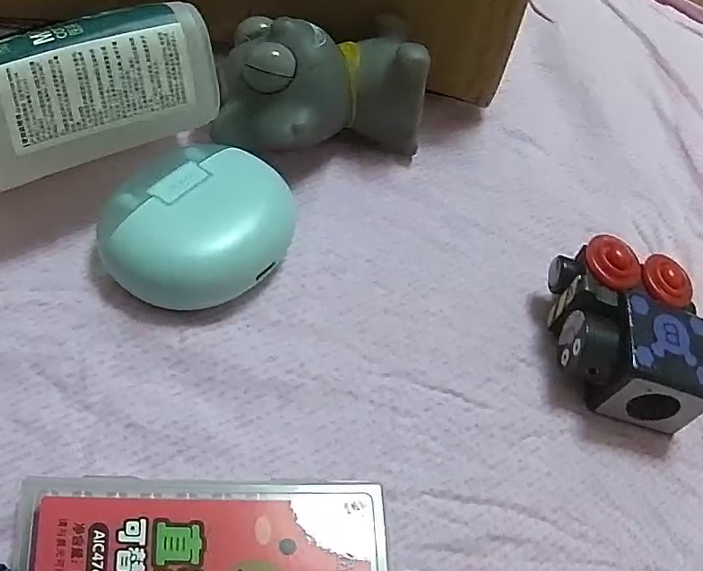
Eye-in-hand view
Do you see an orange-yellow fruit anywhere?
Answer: no
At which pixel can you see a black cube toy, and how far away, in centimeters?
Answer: x=632, y=348, 18.0 centimeters
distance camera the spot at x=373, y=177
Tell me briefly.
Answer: The z-distance from the camera to the spot at x=373, y=177 is 23.2 centimeters.
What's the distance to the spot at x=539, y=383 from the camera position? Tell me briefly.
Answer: The spot at x=539, y=383 has a depth from the camera of 19.7 centimeters.
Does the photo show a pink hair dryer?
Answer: no
